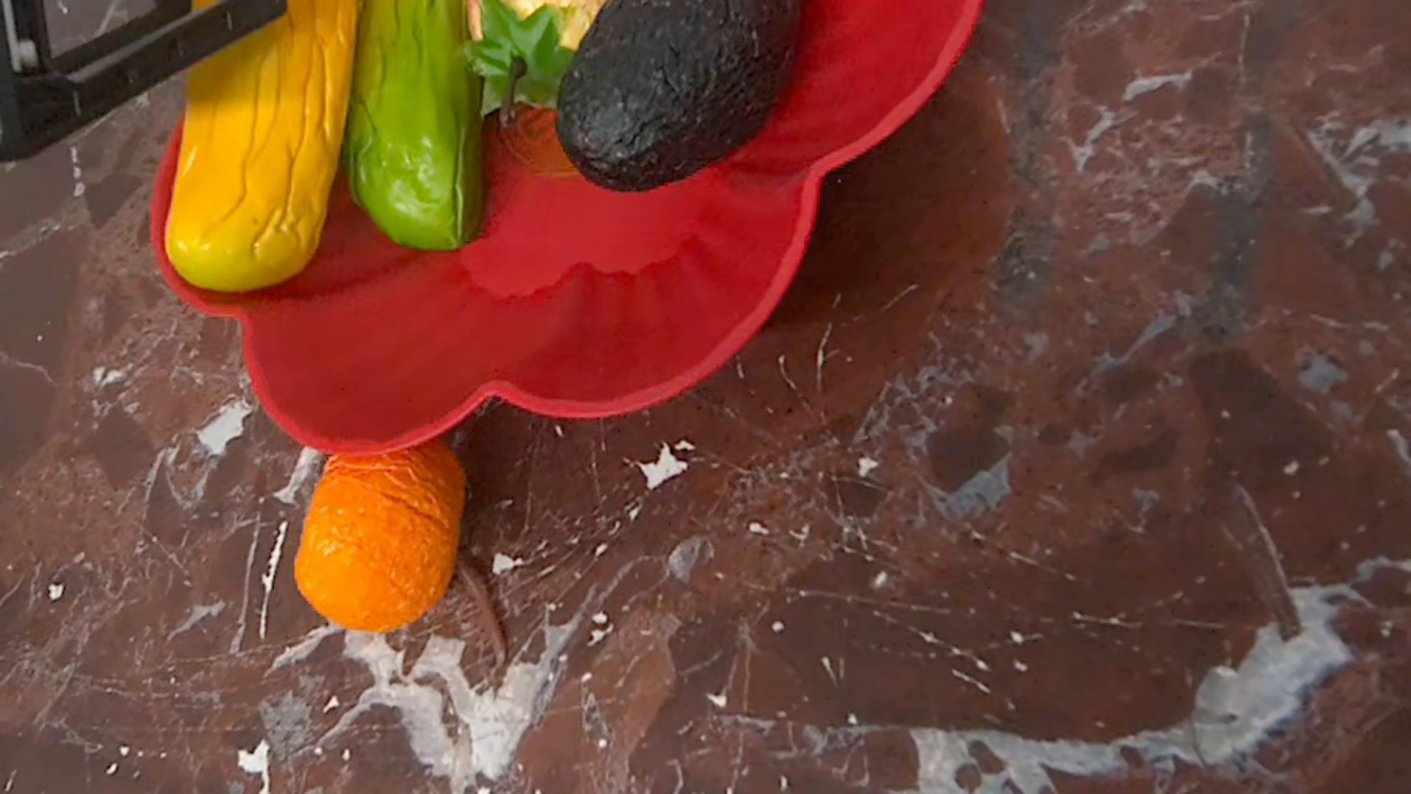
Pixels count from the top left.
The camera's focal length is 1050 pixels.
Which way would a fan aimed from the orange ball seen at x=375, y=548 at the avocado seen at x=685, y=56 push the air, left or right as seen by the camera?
right

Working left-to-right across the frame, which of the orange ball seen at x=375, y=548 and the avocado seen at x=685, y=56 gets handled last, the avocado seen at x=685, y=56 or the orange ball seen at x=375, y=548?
the avocado

